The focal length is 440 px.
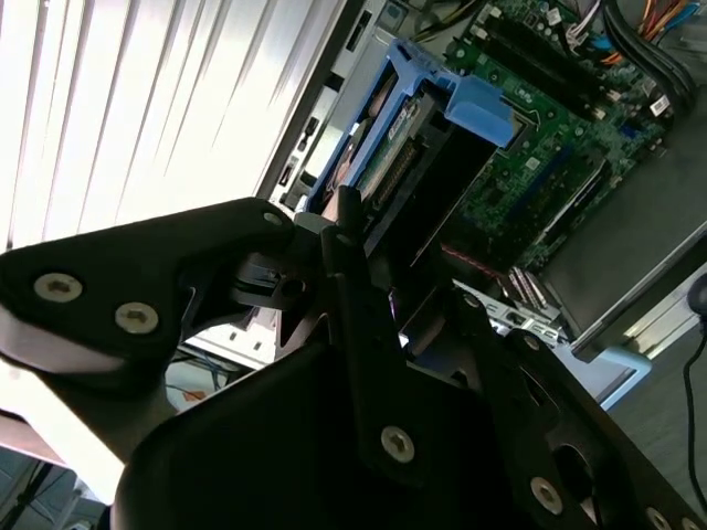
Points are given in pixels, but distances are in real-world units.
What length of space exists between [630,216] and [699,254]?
9.8 centimetres

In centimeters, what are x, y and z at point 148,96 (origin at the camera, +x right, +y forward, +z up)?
(-22.4, 47.6, 18.2)

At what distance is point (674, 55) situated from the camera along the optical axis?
0.405 meters

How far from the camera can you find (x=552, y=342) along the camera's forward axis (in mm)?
418

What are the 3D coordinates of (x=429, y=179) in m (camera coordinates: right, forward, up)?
(0.023, 0.130, 0.025)

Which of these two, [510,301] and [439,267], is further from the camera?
[510,301]

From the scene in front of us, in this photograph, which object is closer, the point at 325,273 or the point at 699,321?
the point at 325,273

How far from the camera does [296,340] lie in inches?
4.18

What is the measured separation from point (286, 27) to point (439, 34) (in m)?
0.152

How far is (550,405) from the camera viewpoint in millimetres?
104

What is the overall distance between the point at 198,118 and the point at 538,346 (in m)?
0.468

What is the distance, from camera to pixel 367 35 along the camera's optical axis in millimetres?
289

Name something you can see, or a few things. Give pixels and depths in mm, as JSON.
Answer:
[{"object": "disk", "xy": [387, 133], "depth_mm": 154}]

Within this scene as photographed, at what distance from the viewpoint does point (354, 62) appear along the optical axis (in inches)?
11.84

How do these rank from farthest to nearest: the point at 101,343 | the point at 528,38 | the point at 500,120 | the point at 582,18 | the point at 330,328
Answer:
the point at 528,38 → the point at 582,18 → the point at 500,120 → the point at 330,328 → the point at 101,343

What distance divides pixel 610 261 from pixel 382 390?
453mm

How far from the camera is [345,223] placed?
12.9cm

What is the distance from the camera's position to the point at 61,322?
63mm
